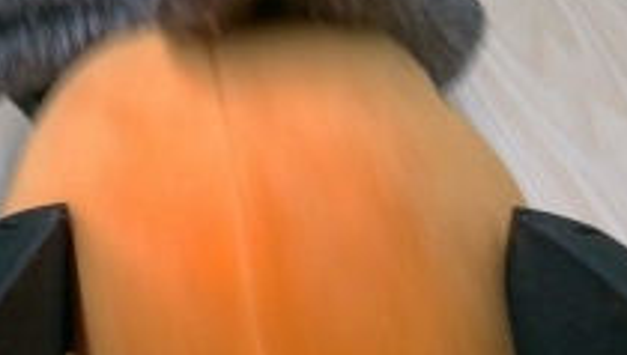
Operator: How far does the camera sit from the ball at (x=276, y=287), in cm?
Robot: Around 8.2 centimetres.
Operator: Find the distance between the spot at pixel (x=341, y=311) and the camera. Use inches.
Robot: Maybe 3.3 inches.
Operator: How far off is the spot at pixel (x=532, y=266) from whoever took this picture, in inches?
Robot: It's roughly 3.7 inches from the lens.
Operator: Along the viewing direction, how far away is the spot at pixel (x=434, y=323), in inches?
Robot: Estimated at 3.5 inches.
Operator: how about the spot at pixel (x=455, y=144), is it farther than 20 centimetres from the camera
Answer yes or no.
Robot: No
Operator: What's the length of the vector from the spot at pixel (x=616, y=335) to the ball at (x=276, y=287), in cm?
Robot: It comes to 3.9 centimetres.
